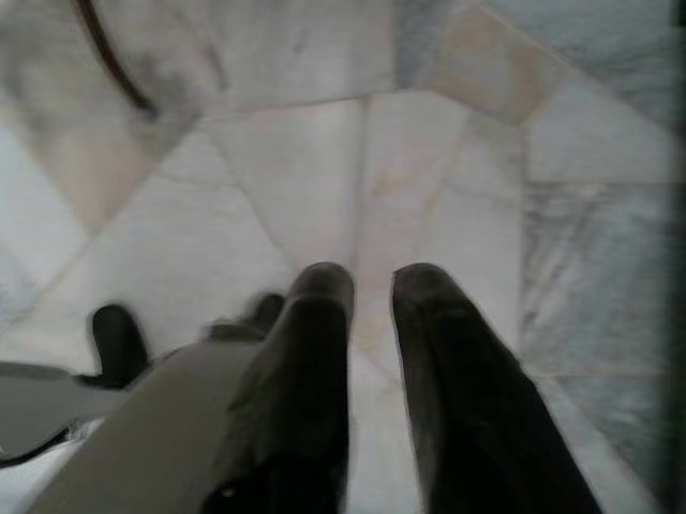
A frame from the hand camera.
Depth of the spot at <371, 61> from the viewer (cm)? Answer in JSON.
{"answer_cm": 62.9}
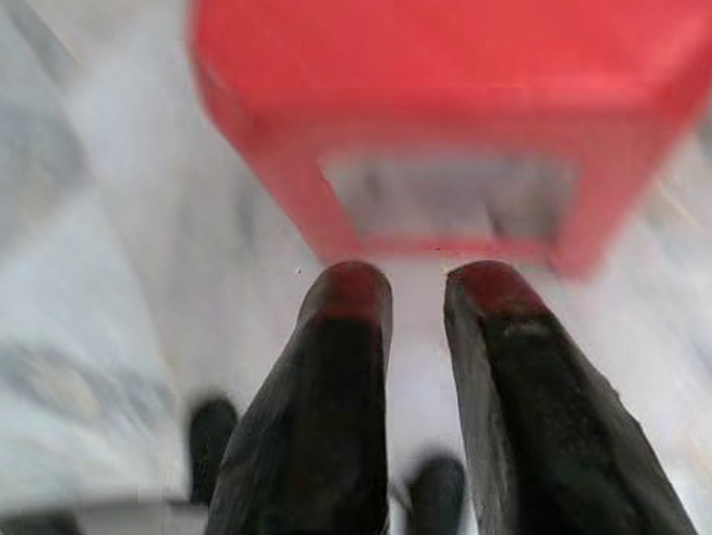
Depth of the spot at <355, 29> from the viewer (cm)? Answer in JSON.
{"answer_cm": 26.7}
